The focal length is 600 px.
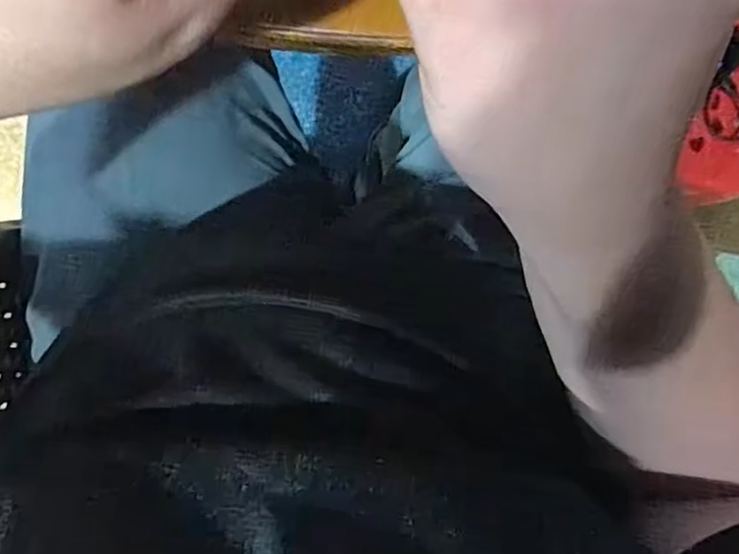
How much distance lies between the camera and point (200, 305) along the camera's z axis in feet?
1.019

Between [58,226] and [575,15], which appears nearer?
[575,15]

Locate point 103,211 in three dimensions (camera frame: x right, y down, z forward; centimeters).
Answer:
(-19.4, -4.8, 45.1)

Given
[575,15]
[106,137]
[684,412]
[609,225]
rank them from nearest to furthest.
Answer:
[575,15] → [609,225] → [684,412] → [106,137]

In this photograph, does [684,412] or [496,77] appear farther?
[684,412]

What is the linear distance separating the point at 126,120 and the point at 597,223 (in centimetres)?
38.4

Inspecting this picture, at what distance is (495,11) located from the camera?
0.438ft

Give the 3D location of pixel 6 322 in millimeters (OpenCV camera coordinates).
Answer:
(-271, 34, 466)

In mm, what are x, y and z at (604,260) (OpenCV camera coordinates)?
(68, -5, 172)

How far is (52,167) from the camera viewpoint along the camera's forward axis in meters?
0.454

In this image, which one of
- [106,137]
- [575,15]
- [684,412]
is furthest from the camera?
[106,137]

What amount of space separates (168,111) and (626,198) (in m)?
0.378

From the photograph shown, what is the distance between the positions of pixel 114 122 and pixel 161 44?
1.113ft

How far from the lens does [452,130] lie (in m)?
0.153

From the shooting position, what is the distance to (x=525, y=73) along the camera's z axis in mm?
136

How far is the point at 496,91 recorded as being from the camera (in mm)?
141

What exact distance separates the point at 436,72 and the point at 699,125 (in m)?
0.537

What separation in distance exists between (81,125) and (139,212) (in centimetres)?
7.3

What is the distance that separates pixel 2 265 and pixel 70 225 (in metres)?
0.057

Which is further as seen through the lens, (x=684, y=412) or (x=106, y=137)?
(x=106, y=137)

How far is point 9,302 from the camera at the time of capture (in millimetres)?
465

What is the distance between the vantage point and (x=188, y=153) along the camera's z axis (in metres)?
0.458

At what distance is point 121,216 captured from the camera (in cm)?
45.2
